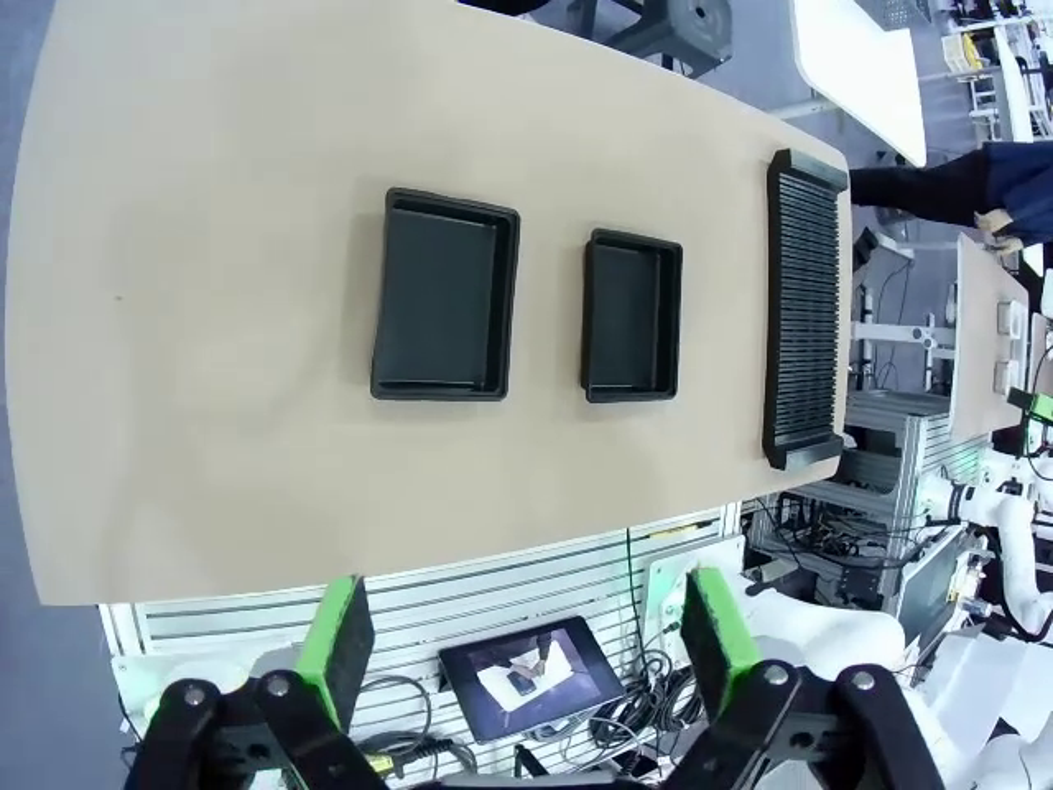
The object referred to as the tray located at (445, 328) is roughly 18.8 centimetres long.
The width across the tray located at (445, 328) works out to 12.5 centimetres.
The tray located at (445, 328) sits 57.2 centimetres from the camera.
